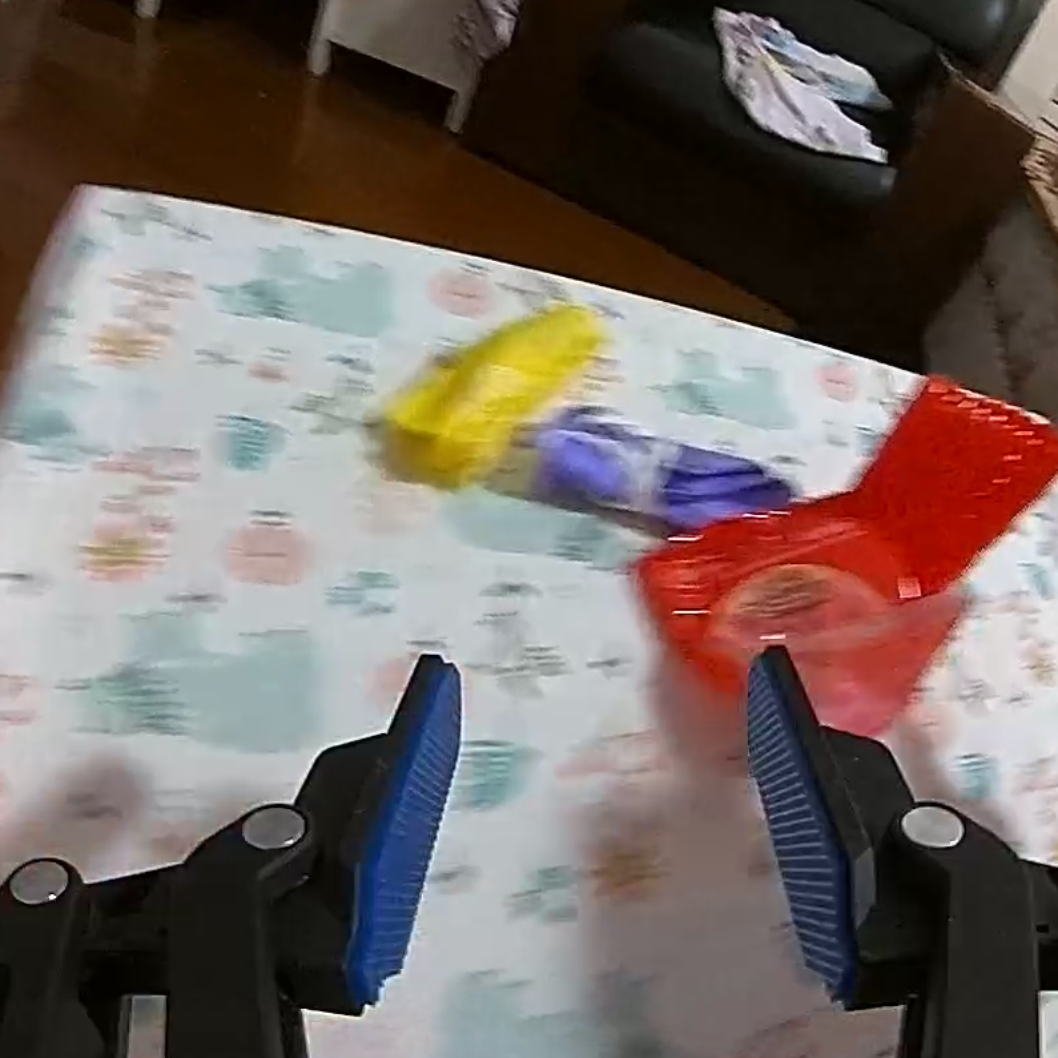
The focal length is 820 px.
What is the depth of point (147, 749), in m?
0.172
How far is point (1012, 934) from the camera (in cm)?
5.9
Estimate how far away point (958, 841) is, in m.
0.072
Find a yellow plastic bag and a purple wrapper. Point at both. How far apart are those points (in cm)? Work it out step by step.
Yellow plastic bag: at (454, 422), depth ≈ 25.9 cm
Purple wrapper: at (595, 458), depth ≈ 27.5 cm
Gap in the image plane ≈ 4.6 cm
Depth gap = 27.5 - 25.9 = 1.6 cm
Total distance = √(gap in the image plane² + depth gap²) = √(4.6² + 1.6²) = 4.9 cm
